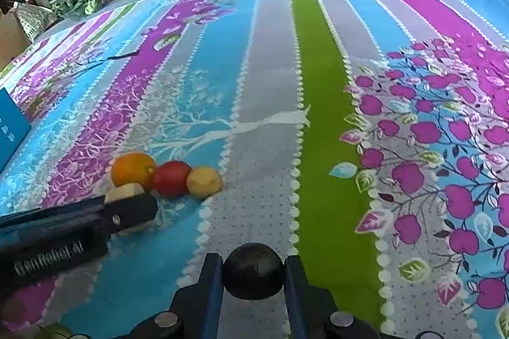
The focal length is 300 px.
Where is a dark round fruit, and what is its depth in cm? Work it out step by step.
Location: (252, 271)
Edges: (253, 242), (253, 300)
Apparent size = 300 - 242 = 58 px
Real size ≈ 2.3 cm
Depth = focal length * real size / apparent size = 300 * 2.3 / 58 = 11.9 cm
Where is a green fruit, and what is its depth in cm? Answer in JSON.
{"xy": [53, 338], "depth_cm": 13.2}
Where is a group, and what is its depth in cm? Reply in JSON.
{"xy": [167, 178], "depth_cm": 19.9}
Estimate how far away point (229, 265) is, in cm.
11.4
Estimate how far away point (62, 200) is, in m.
0.232
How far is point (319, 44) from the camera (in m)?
0.295
